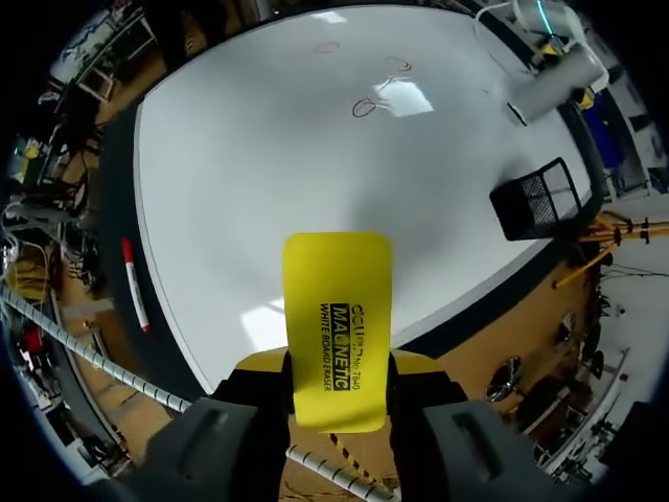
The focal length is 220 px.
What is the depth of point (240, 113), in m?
0.226
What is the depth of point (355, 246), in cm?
9.0
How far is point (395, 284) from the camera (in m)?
0.229
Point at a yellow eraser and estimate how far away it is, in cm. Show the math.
Position in the image: (338, 274)
Edge pixels: (287, 332), (389, 332)
Size in pixels = 389 − 287 = 102 px
Real size ≈ 4.3 cm
Depth = focal length × real size ÷ size in pixels = 220 × 4.3 ÷ 102 = 9.3 cm
